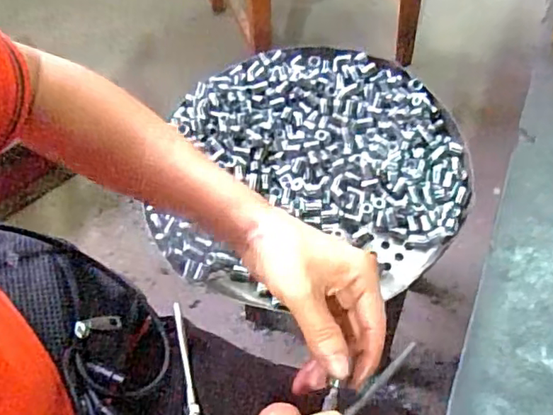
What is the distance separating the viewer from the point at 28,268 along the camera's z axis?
442mm

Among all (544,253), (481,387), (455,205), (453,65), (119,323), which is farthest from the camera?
(453,65)

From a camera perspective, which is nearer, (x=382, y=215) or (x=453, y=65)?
(x=382, y=215)

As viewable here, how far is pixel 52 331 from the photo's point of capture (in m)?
0.419

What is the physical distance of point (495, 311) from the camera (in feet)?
1.229

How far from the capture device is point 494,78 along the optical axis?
1.308 meters

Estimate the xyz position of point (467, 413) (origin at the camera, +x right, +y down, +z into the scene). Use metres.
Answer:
(0.116, 0.125, 0.342)

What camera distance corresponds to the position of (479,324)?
37.1cm

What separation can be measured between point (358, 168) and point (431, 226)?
112mm

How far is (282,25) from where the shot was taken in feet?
5.160

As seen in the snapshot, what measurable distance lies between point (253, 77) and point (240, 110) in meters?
0.067

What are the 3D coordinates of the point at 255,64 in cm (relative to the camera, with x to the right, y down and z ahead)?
(-2.8, -19.9, 77.6)

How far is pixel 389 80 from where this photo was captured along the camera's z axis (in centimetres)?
73.4

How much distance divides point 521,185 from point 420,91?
1.069 ft

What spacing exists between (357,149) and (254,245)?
369 mm

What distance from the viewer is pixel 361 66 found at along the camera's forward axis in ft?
2.445

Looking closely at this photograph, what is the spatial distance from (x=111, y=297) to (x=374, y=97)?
425 mm

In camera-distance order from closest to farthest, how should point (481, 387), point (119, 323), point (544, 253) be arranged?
point (481, 387) → point (544, 253) → point (119, 323)

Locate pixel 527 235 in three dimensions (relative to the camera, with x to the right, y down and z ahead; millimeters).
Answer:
(182, 20, 404)

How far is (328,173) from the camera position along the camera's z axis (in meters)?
0.692

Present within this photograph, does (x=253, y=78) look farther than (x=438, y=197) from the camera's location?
Yes

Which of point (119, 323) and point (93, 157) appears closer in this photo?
point (93, 157)

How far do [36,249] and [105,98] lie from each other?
5.68 inches
